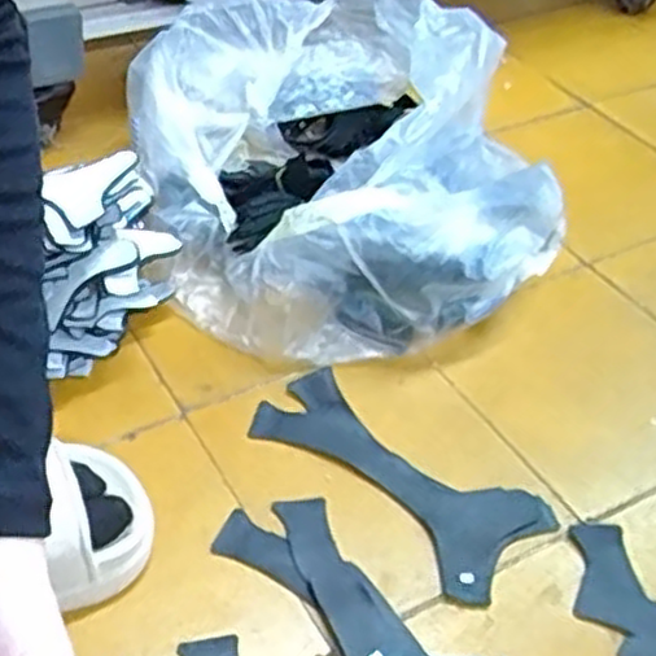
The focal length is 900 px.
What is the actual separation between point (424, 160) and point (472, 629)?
33.6cm

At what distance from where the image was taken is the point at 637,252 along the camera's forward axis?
32.23 inches

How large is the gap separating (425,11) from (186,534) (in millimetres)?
476

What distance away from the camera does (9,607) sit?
0.318m

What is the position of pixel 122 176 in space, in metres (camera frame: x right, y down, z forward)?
(-0.149, -0.109, 0.634)

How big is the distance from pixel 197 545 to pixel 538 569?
0.705 ft

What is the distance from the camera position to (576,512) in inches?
24.85

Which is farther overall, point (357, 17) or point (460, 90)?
point (357, 17)

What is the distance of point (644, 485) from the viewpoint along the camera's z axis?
2.155ft

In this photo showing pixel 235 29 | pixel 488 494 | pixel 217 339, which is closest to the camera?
pixel 488 494

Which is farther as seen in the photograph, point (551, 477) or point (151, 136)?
point (151, 136)

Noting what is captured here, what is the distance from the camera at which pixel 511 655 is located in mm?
554

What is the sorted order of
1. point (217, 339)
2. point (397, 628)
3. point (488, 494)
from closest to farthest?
point (397, 628), point (488, 494), point (217, 339)

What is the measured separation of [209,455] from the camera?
63.0 centimetres

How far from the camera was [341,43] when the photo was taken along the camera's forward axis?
871mm

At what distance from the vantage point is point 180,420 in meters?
0.648

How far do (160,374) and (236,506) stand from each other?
0.130 meters

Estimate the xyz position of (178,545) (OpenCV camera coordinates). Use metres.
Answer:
(-0.097, 0.139, 0.574)

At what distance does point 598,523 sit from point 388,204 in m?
0.258

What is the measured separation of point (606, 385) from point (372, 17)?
399mm

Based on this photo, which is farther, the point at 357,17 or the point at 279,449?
the point at 357,17

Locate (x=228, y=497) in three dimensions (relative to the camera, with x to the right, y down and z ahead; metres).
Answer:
(-0.069, 0.114, 0.607)

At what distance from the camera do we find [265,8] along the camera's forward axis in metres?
0.798
